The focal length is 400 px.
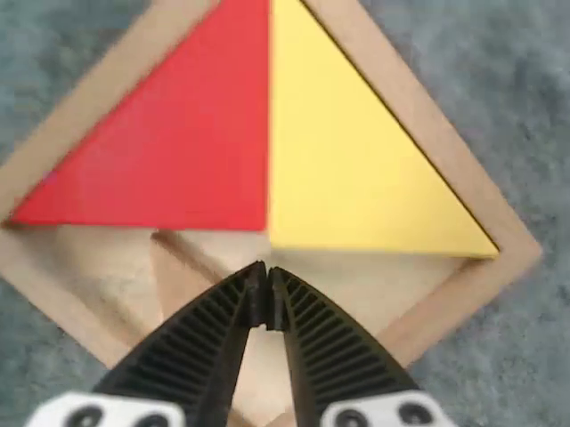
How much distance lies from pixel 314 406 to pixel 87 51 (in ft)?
0.34

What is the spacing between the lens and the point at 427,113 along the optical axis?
0.364 ft

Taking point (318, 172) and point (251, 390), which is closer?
point (318, 172)

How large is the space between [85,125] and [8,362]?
80mm

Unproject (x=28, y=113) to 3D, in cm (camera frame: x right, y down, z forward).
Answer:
(-7.2, -2.7, 10.9)

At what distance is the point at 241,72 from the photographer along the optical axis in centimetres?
10.4

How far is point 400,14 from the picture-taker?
0.357 feet

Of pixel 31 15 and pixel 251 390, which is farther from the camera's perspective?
pixel 251 390

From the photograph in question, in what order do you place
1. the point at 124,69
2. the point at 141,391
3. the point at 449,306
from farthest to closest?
the point at 449,306, the point at 124,69, the point at 141,391

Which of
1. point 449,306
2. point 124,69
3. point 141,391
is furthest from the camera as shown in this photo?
point 449,306

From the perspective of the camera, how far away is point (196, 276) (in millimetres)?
120

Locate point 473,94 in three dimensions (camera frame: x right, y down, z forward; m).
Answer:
(0.051, -0.034, 0.115)

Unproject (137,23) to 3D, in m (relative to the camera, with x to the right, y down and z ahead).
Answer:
(-0.039, -0.047, 0.100)

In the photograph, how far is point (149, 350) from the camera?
3.42 inches

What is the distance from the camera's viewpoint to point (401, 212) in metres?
0.12

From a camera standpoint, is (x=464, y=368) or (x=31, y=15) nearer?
(x=31, y=15)

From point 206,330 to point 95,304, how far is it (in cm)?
4.8

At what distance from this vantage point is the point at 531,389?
5.46 inches

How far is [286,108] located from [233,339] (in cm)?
6.1

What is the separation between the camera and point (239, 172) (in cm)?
11.1

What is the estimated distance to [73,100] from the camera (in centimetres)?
10.3

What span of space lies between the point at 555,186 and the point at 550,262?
0.082 ft

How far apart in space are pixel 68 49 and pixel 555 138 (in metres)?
0.14
